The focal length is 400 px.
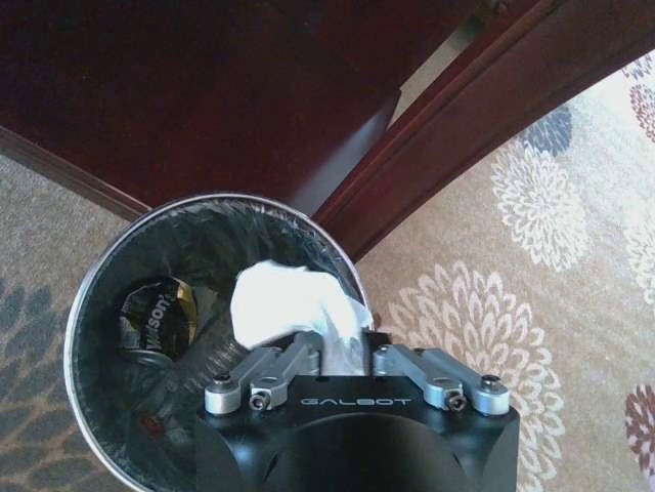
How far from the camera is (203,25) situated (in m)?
0.589

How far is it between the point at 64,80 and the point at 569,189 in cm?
108.2

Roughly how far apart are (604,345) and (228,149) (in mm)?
900

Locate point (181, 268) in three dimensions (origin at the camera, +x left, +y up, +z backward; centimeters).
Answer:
(15.5, -2.1, -44.1)

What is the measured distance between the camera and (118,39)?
0.526 meters

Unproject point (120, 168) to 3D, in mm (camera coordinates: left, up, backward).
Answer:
(244, 97, -482)

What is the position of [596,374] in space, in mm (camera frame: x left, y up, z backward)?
(-583, -268, -842)

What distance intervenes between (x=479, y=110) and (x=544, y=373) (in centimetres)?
68.0

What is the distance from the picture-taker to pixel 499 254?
2.707 feet

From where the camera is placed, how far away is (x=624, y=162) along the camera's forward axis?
3.879 ft

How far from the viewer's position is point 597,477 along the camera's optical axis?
75.3cm

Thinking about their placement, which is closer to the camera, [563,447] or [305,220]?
[305,220]

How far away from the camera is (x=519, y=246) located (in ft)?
2.814

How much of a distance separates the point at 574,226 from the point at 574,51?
0.877 metres

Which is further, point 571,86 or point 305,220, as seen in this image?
point 305,220

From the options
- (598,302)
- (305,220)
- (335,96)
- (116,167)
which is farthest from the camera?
(598,302)

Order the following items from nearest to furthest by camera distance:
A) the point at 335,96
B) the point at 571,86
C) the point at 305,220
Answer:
the point at 571,86, the point at 305,220, the point at 335,96

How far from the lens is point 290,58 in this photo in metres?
0.642

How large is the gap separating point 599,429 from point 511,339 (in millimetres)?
271

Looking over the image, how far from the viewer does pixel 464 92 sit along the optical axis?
0.933 feet

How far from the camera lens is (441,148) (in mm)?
327

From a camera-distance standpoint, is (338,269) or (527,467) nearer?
(338,269)

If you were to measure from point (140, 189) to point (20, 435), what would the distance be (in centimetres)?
29.8
